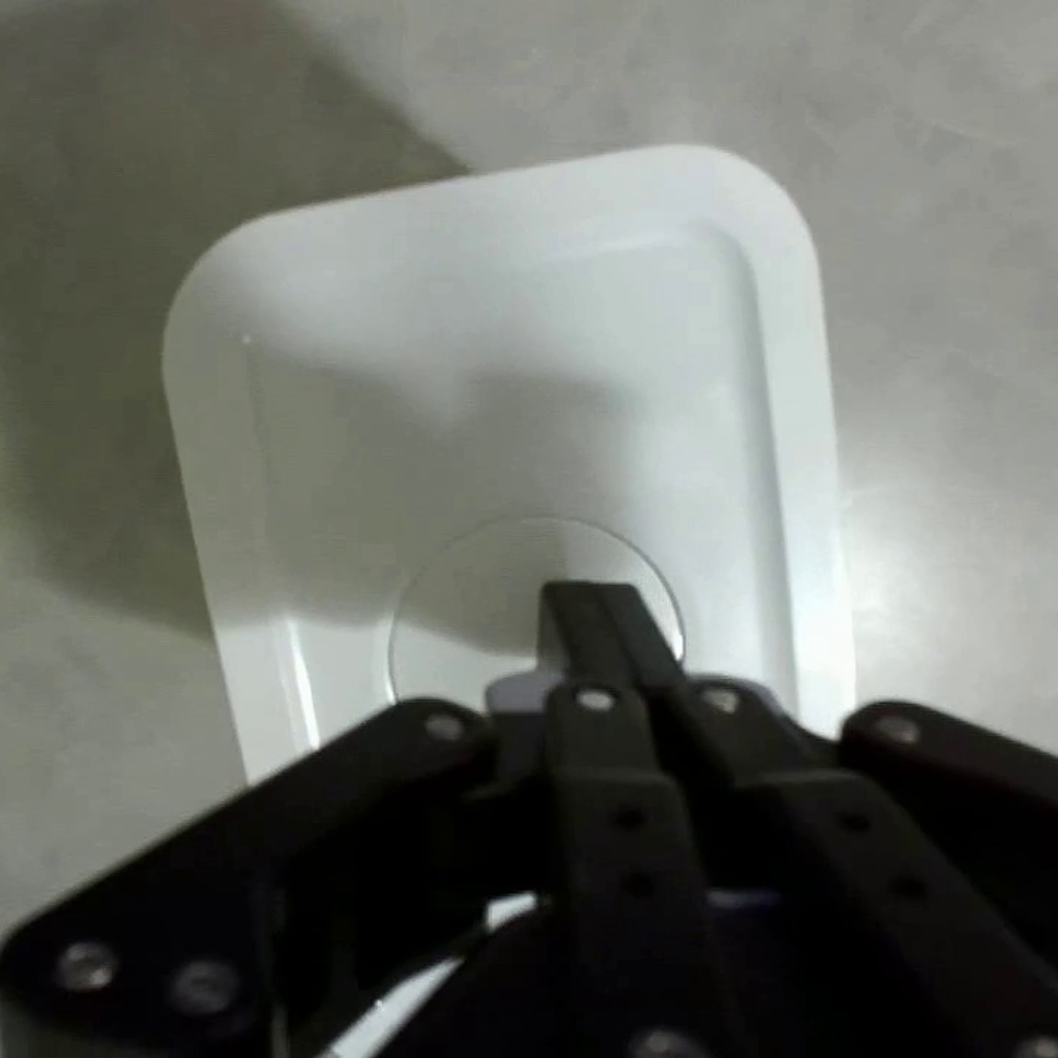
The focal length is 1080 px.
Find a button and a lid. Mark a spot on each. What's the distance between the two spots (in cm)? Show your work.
Button: at (472, 601), depth ≈ 18.4 cm
Lid: at (479, 384), depth ≈ 17.6 cm
Gap across the image ≈ 3.6 cm
Depth gap = 18.4 − 17.6 = 0.8 cm
Straight-line distance = √(gap across the image² + depth gap²) = √(3.6² + 0.8²) = 3.7 cm
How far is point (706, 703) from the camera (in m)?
0.127
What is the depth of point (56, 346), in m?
0.331
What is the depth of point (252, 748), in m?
0.187
